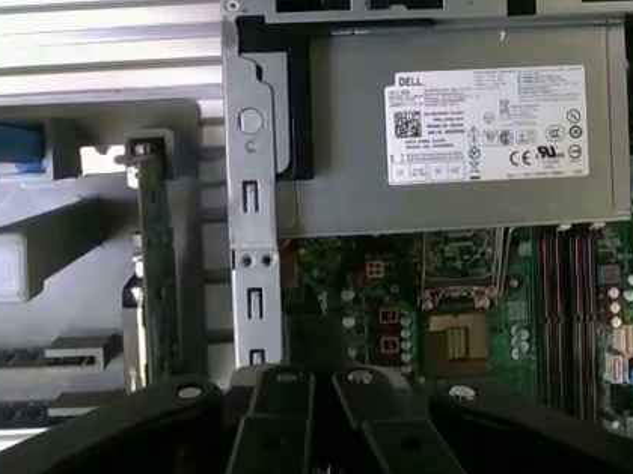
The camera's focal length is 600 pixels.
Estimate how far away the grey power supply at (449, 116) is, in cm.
23.0
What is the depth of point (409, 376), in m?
0.369
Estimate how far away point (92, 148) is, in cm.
37.5
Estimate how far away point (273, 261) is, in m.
0.211
